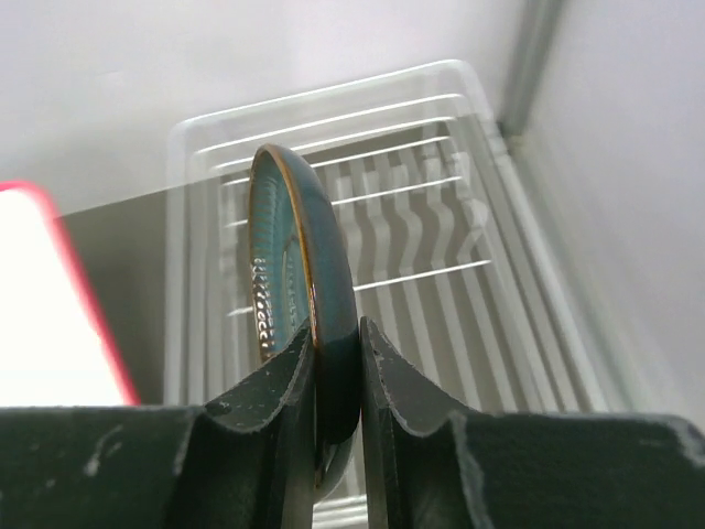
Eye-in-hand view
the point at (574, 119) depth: 0.444 metres
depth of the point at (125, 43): 0.394 metres
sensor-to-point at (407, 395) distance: 0.083 metres
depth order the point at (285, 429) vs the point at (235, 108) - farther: The point at (235, 108)
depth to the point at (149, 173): 0.537 metres
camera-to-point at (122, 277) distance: 0.516 metres
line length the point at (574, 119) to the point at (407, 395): 0.460 metres
